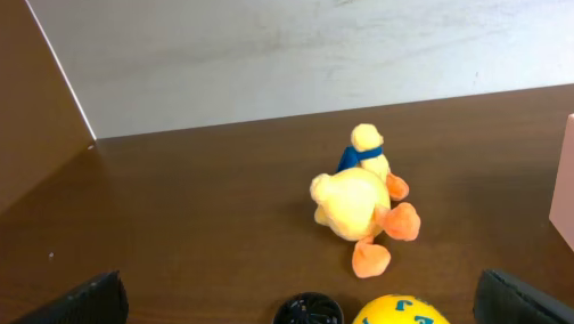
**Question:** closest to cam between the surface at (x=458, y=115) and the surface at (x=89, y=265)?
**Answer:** the surface at (x=89, y=265)

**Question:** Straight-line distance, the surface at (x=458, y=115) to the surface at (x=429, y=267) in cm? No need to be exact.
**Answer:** I get 30 centimetres.

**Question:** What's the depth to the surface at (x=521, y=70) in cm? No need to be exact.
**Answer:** About 54 centimetres from the camera.

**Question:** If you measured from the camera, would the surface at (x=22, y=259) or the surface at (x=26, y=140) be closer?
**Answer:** the surface at (x=22, y=259)

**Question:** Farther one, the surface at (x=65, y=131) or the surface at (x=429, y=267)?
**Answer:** The surface at (x=65, y=131) is further away.

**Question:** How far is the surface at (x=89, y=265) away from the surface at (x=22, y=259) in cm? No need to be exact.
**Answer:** About 10 centimetres.

